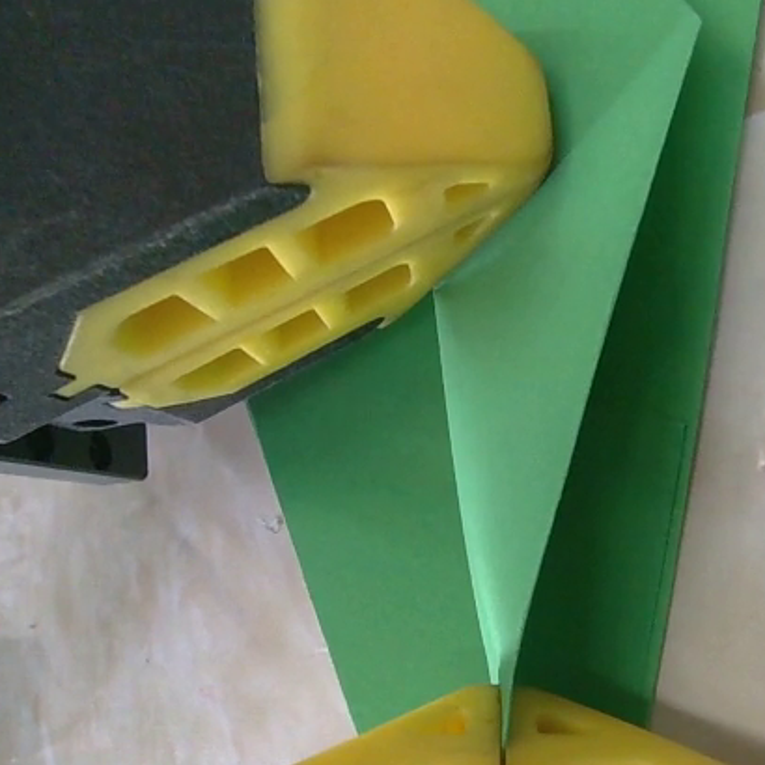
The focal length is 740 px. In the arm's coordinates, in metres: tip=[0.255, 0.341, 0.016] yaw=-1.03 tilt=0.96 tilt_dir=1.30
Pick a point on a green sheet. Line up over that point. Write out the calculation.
Green sheet: at (480, 469)
Where the gripper would land: (542, 717)
Offset right in the image ≈ -0.001 m
Offset up in the image ≈ 0.033 m
Image right, in the arm's axes = (cos(yaw), sin(yaw)) = (cos(-1.03), sin(-1.03)) = (0.515, -0.857)
Image up, in the arm's axes = (-sin(yaw), cos(yaw)) = (0.857, 0.515)
Move = offset right · image right + offset up · image up = -0.001 · (0.515, -0.857) + 0.033 · (0.857, 0.515) = (0.028, 0.018) m
New position = tip + move = (0.255, 0.341) + (0.028, 0.018) = (0.283, 0.359) m
Distance to move = √(0.028² + 0.018²) = 0.033 m
Lined up before the move (within 0.02 m)? 0.033 ≥ 0.02, so no
